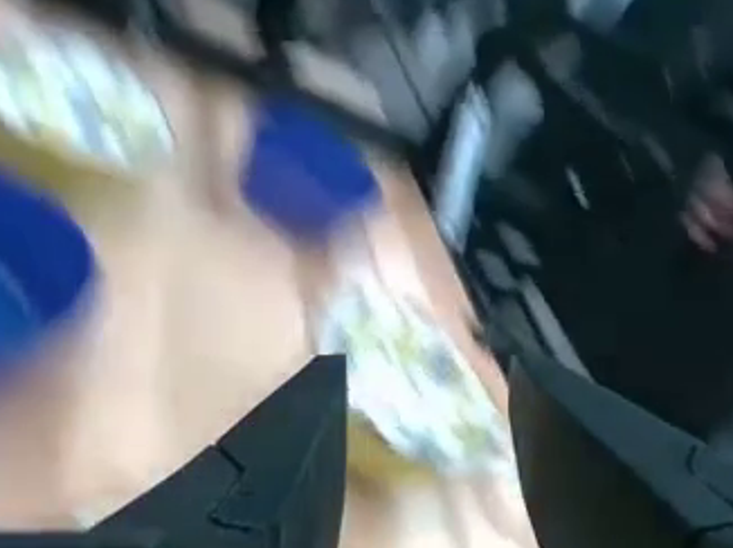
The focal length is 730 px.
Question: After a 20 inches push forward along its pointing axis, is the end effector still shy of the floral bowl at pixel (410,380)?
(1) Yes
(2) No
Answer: 2

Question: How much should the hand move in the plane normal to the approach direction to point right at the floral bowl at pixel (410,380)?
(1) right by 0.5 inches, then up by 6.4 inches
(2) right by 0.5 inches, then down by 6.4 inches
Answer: 2

